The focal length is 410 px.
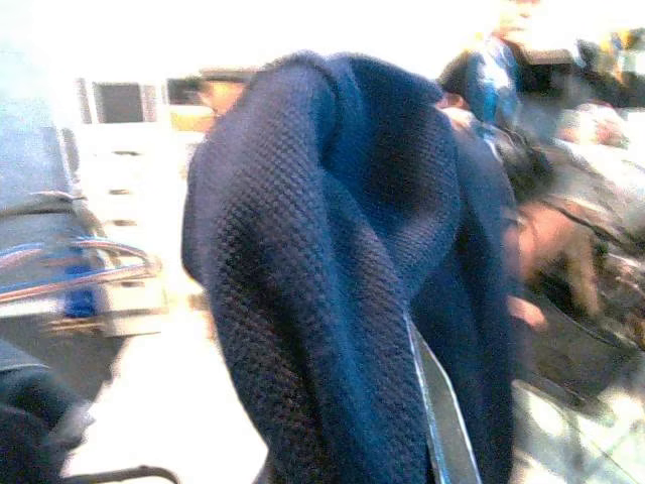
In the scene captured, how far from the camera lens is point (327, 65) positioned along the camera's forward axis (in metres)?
0.075

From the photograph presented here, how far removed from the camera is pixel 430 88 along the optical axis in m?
0.092

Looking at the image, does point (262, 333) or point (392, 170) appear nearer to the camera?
point (262, 333)

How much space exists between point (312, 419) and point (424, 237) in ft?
0.149

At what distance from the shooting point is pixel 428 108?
9.2 cm

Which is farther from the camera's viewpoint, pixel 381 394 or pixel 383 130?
pixel 383 130

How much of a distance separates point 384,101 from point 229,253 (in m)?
0.051

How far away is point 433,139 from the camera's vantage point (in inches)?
3.64

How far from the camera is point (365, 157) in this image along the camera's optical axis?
0.089 m

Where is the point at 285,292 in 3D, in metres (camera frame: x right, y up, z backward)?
(-0.005, -0.008, -0.058)

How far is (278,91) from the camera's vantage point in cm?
6.8

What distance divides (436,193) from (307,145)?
0.129 feet

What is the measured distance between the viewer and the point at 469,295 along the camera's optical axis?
11.1 cm

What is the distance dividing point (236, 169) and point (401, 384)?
4.0cm

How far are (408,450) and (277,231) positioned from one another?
36 mm

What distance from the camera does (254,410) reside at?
59mm

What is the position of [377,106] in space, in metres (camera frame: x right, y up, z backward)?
(0.012, 0.028, -0.089)

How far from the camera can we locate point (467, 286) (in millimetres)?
111

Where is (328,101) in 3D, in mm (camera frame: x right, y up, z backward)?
(1, 25, -74)

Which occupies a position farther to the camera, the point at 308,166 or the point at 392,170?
the point at 392,170
